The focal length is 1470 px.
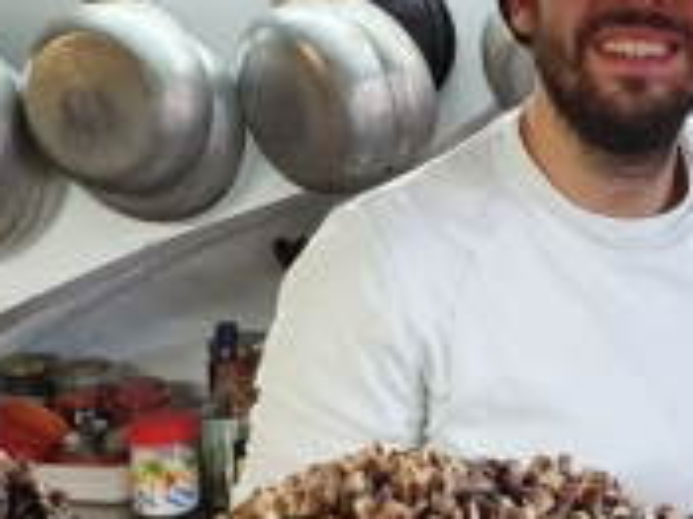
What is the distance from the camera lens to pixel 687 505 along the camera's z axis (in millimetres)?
1475

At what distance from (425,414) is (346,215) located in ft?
0.72

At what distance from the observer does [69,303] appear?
2.96 m

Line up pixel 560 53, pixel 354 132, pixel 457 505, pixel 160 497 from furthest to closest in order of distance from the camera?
pixel 160 497, pixel 354 132, pixel 560 53, pixel 457 505

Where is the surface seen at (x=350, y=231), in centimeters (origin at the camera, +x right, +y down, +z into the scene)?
(1, -3, 150)

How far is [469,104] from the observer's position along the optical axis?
238 cm

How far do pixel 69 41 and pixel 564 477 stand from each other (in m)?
1.81

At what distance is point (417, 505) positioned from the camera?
0.59 m

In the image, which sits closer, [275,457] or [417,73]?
[275,457]

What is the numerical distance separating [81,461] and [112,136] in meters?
0.73

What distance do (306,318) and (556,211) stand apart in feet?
0.90

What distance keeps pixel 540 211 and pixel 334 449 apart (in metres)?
0.32

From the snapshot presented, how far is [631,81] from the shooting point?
1.37 metres

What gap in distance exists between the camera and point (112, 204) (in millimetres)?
2464

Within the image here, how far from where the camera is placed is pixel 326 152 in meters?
2.26

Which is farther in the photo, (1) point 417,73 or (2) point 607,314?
(1) point 417,73

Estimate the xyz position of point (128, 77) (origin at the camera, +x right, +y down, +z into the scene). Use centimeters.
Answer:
(-32, -27, 229)

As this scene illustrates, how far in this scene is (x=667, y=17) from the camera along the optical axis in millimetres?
1351

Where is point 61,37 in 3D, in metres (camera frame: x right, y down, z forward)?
(-0.42, -0.34, 2.32)

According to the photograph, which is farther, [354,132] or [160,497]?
[160,497]

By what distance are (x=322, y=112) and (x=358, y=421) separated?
0.87m

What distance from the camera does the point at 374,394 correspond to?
145cm

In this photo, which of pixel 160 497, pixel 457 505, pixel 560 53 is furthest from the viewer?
pixel 160 497
